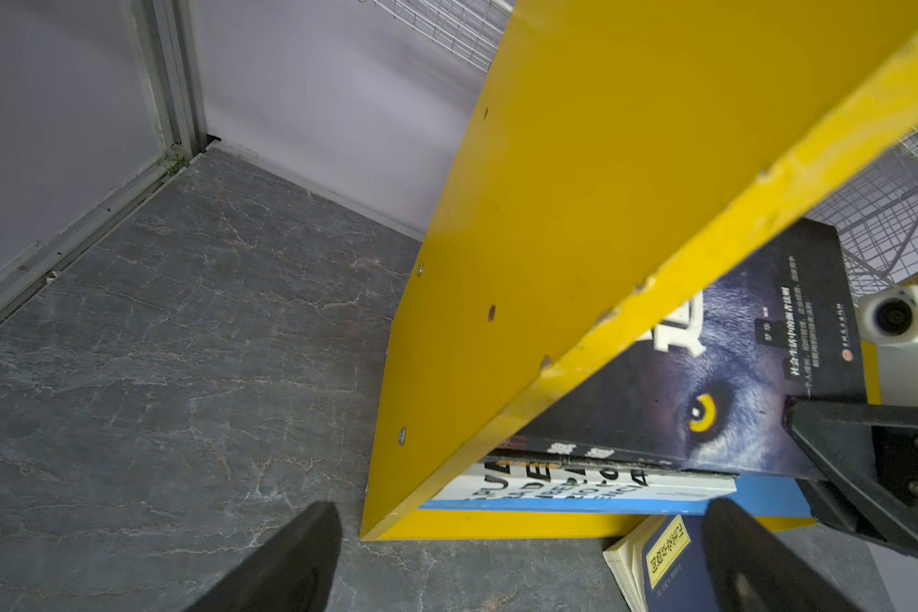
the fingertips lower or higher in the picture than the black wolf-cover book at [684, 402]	lower
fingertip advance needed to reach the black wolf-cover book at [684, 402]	7.9 centimetres
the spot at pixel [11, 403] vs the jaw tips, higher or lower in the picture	higher
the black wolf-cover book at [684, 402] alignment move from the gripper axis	right: 8.4 centimetres, then down: 2.7 centimetres
